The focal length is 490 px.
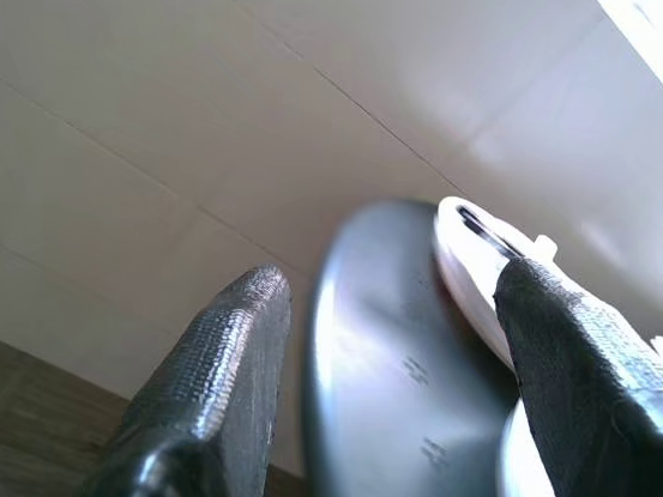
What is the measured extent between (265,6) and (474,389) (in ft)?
1.406

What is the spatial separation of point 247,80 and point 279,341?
0.510 m

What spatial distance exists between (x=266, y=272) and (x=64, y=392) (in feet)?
3.026

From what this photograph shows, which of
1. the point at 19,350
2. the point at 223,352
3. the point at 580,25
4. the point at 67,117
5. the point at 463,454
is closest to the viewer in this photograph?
the point at 223,352

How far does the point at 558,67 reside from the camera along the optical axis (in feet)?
1.708

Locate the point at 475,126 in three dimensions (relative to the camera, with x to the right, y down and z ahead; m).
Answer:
(0.170, -0.146, 0.565)

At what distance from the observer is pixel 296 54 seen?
1.740ft

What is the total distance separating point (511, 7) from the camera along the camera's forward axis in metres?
0.488

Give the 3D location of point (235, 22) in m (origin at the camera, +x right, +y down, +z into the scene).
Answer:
(-0.103, -0.243, 0.516)

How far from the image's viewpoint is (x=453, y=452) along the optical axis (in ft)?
0.866

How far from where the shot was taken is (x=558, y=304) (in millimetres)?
75

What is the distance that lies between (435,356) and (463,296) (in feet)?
0.236

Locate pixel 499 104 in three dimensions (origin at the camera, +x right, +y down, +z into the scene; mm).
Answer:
(194, -167, 548)

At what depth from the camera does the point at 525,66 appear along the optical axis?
1.710ft

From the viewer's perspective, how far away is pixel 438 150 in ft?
1.922

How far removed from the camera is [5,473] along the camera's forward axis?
0.765m

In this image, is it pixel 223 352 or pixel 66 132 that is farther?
pixel 66 132

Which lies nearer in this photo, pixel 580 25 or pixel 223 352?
pixel 223 352

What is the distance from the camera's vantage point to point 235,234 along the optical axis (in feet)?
2.223

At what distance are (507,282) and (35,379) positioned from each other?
0.952 m

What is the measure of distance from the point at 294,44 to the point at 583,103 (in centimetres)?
33.7

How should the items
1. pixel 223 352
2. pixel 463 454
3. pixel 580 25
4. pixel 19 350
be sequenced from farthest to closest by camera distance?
1. pixel 19 350
2. pixel 580 25
3. pixel 463 454
4. pixel 223 352

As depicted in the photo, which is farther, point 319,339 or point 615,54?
point 615,54
